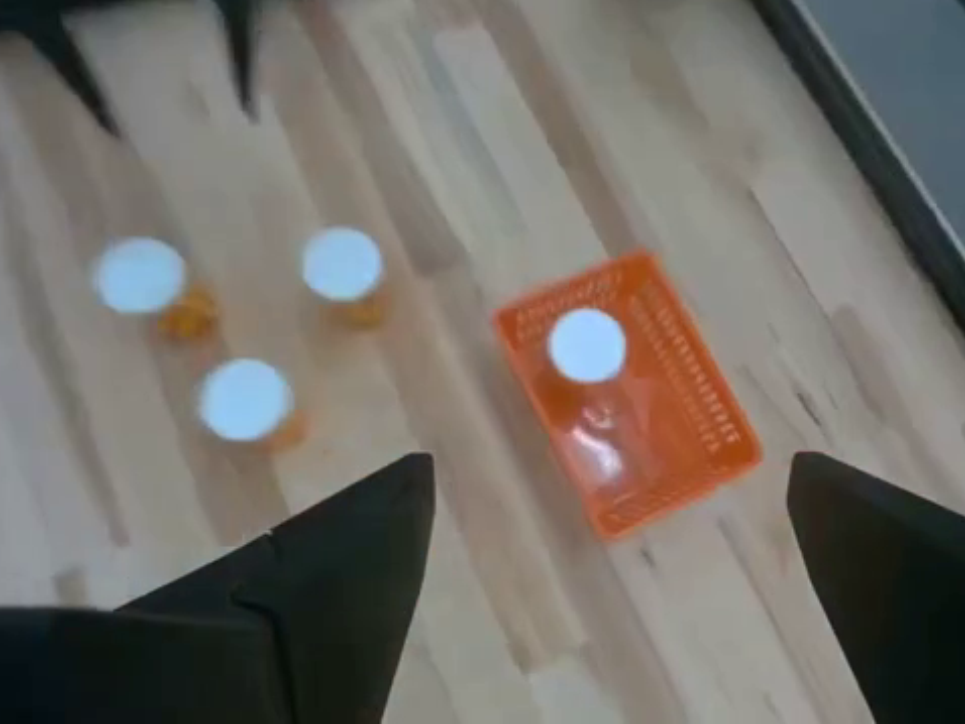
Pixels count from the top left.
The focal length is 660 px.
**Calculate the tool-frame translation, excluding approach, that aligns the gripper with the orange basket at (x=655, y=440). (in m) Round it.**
right: 0.06 m and down: 0.15 m

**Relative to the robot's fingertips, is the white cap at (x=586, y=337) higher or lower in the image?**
higher

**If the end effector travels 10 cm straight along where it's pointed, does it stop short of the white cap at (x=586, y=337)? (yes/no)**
yes

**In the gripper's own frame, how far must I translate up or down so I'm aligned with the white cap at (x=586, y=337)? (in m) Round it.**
down: 0.06 m

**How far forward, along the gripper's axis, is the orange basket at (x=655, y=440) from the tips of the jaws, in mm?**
297 mm

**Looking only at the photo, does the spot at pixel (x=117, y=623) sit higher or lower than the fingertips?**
lower

